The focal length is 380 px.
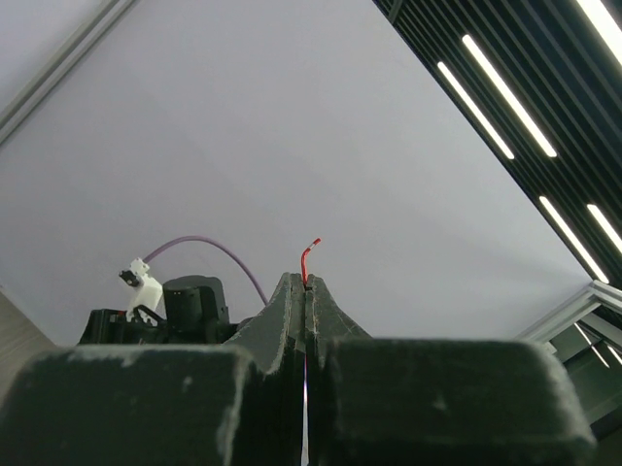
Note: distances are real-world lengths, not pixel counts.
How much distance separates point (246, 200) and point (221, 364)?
0.747 metres

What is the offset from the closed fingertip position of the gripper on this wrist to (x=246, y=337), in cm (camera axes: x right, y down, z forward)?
(-1.1, 0.4, -6.6)

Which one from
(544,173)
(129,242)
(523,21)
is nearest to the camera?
(129,242)

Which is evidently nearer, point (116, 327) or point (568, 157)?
point (116, 327)

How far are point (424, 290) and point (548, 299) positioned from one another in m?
0.255

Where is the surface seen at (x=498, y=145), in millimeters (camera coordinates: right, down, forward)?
(1768, -855, 3600)

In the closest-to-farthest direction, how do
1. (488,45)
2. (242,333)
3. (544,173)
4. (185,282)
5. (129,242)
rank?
(242,333) < (185,282) < (129,242) < (488,45) < (544,173)

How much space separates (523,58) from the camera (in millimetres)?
2516

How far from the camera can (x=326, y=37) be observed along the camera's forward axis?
70.1cm

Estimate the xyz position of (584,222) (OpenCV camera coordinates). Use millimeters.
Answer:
(2389, -108, 3306)

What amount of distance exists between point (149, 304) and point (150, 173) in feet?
1.149

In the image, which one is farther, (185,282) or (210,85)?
(210,85)

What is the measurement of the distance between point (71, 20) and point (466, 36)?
2.929 meters

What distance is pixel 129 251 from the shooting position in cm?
79.6

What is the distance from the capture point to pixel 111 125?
0.746 m

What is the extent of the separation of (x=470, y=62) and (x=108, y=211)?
126.26 inches

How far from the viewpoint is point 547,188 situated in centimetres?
342.1

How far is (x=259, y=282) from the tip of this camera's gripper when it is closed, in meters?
0.664

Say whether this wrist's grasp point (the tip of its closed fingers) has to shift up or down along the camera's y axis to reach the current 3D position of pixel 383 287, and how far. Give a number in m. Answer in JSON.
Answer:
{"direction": "down", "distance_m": 0.091}

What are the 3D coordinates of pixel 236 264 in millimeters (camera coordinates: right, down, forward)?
(-156, 61, 792)

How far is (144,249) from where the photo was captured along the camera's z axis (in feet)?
2.603

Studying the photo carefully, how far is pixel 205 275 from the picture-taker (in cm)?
80.0

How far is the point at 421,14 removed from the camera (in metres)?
3.155

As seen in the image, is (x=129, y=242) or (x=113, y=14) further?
(x=129, y=242)

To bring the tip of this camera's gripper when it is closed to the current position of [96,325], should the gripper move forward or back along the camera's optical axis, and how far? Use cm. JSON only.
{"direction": "forward", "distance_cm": 30.9}

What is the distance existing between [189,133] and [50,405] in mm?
775

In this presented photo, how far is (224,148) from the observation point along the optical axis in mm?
747
